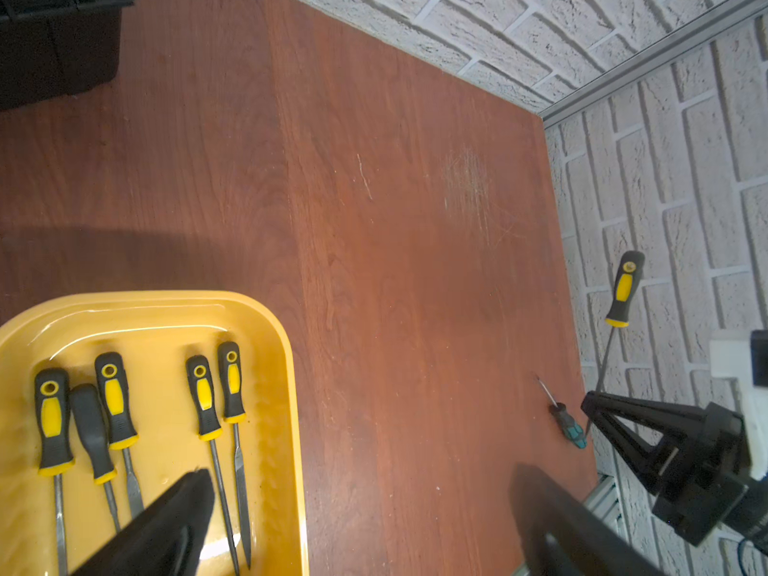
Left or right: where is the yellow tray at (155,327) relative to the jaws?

Left.

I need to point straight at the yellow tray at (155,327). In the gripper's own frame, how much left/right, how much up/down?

16.2 centimeters left, then 4.6 centimeters down.

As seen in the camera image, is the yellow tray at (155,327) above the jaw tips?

Yes.

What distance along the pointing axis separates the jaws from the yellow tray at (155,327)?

15.0 centimeters.

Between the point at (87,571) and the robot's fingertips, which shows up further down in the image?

The point at (87,571).

